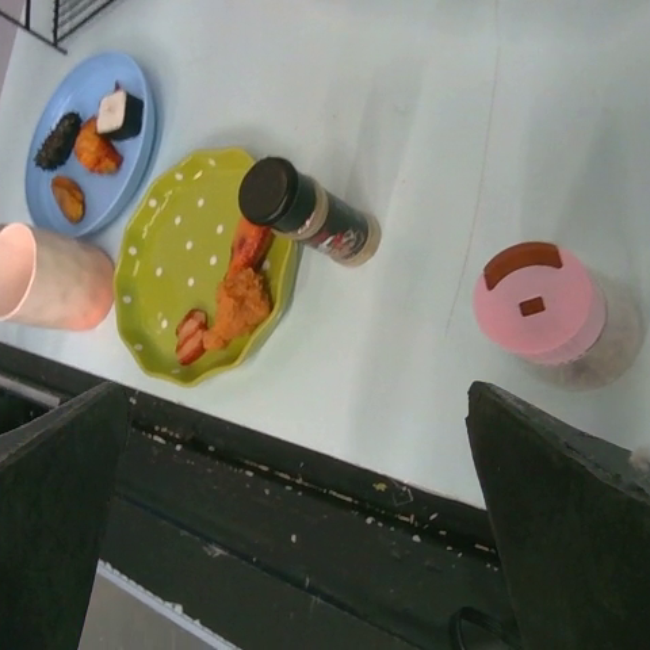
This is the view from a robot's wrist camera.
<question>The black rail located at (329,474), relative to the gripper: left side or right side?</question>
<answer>right</answer>
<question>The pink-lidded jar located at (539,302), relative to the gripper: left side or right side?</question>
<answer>right</answer>
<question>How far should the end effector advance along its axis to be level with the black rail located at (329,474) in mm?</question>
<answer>94</answer>
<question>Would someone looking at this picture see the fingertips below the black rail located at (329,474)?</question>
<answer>no</answer>
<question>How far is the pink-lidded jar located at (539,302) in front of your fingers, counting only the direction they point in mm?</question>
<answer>73</answer>
